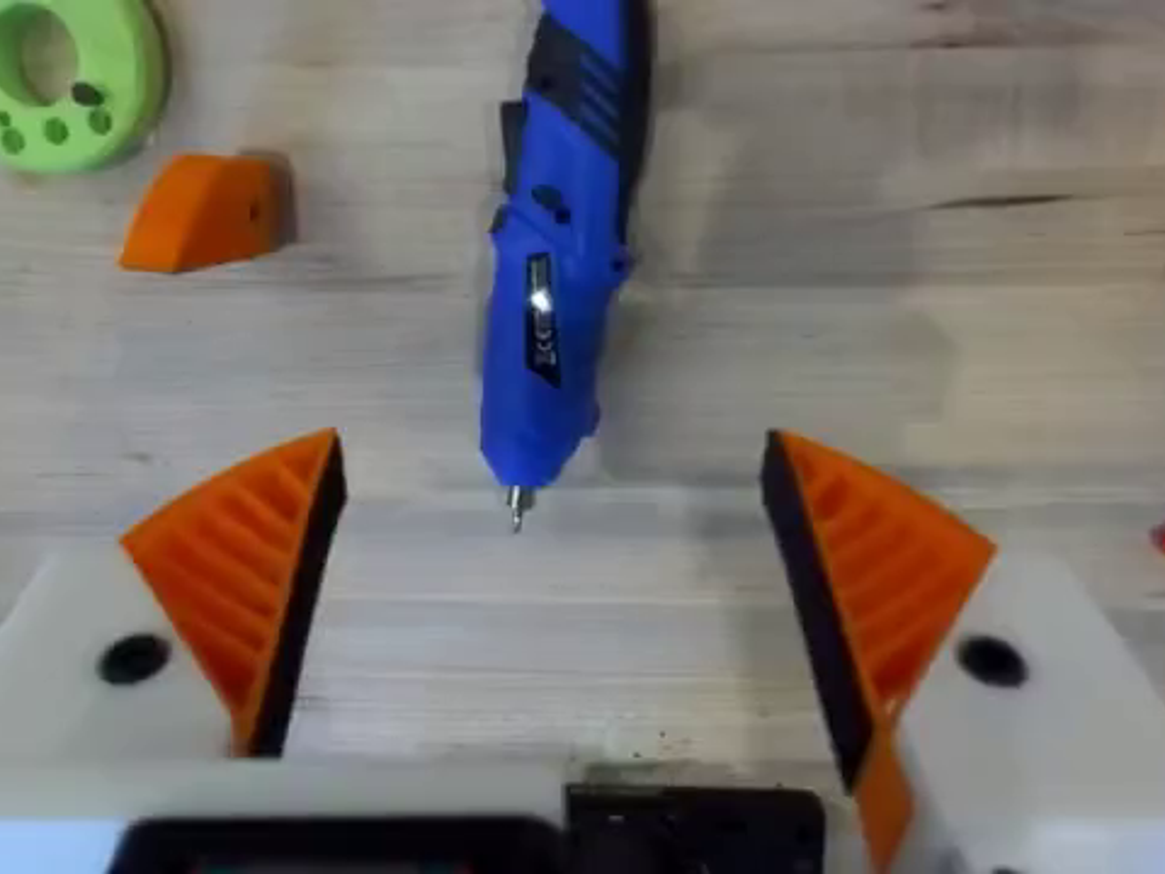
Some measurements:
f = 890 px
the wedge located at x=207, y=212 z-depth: 31.0 centimetres
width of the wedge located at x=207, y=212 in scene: 4.2 centimetres
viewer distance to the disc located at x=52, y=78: 36.5 centimetres
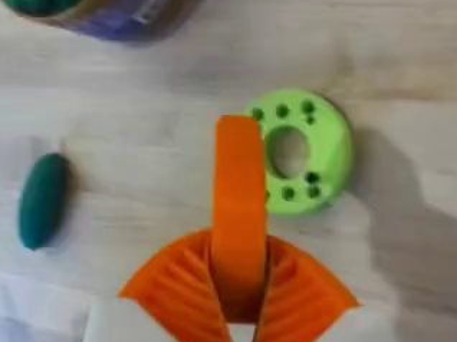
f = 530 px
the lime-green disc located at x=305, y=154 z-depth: 38.4 centimetres
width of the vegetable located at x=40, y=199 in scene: 4.4 centimetres
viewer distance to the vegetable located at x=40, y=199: 46.6 centimetres
